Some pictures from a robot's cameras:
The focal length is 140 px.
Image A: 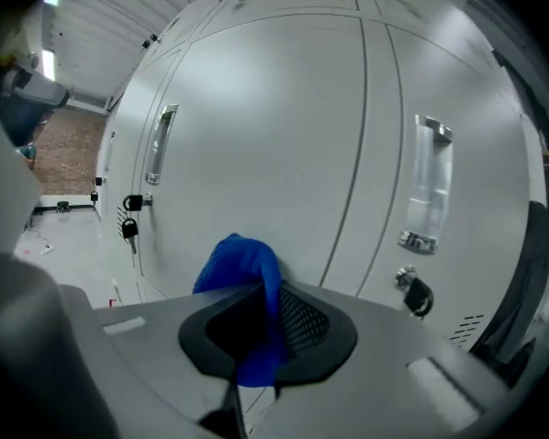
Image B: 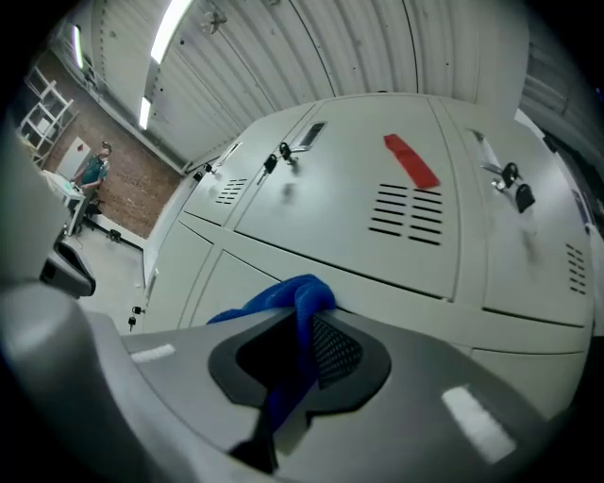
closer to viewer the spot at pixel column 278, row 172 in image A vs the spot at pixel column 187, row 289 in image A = the spot at pixel column 278, row 172 in image A
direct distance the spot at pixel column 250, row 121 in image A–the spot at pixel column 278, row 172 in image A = 52 mm
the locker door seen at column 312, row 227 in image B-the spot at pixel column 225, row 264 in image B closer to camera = the locker door seen at column 312, row 227 in image B
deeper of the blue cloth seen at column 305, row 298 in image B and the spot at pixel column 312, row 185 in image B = the spot at pixel column 312, row 185 in image B
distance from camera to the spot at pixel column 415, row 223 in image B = 109 mm
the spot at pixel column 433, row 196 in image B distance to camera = 111 mm
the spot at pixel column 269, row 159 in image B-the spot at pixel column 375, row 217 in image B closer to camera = the spot at pixel column 375, row 217 in image B
